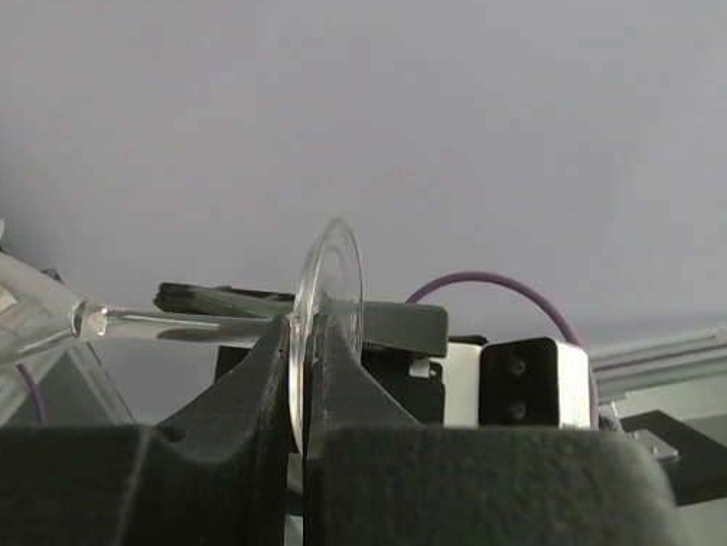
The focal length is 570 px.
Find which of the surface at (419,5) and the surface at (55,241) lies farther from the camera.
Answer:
surface at (55,241)
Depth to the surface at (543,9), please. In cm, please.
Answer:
50.4
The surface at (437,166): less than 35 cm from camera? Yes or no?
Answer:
No.
